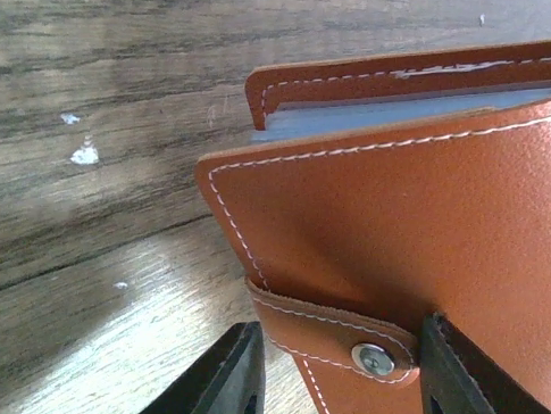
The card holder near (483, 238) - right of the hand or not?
yes
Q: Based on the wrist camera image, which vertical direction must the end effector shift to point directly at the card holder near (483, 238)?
up
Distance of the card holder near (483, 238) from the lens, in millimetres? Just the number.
77
